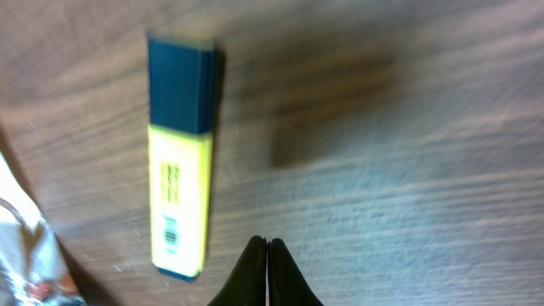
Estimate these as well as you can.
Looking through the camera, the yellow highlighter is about 9.6 centimetres away.
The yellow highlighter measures 2.4 centimetres across.
